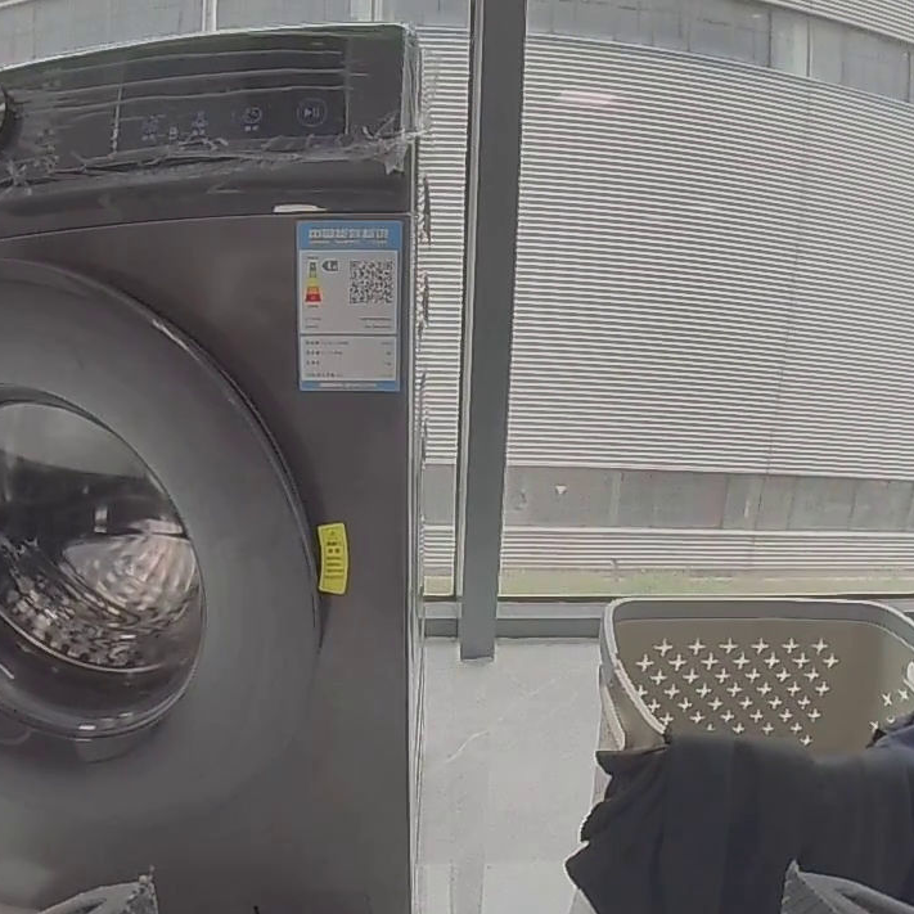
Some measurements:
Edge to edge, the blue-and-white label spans 0.063 meters.
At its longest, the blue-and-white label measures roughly 0.108 meters.
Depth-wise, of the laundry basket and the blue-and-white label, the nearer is the blue-and-white label.
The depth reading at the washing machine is 0.384 meters.
